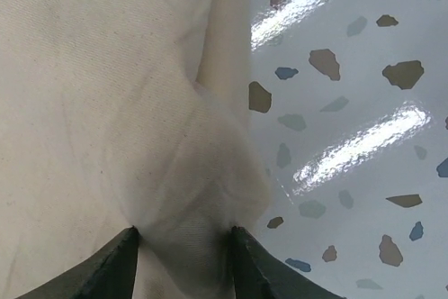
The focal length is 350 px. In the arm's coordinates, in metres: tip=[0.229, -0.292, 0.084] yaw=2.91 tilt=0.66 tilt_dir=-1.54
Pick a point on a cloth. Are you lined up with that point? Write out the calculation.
Cloth: pixel (79, 113)
Where the gripper would land if lowered vertically: (185, 233)
Offset right in the image ≈ -0.050 m
Offset up in the image ≈ 0.049 m
Image right, in the arm's axes = (cos(yaw), sin(yaw)) = (cos(2.91), sin(2.91)) = (-0.973, 0.230)
Image up, in the arm's axes = (-sin(yaw), cos(yaw)) = (-0.230, -0.973)
Move = offset right × image right + offset up × image up = -0.050 × (-0.973, 0.230) + 0.049 × (-0.230, -0.973) = (0.037, -0.059) m
Target = tip + move = (0.229, -0.292) + (0.037, -0.059) = (0.266, -0.351) m
Length of the move = √(0.037² + (-0.059)²) = 0.070 m
Lined up (within 0.02 m)? 0.070 ≥ 0.02, so no
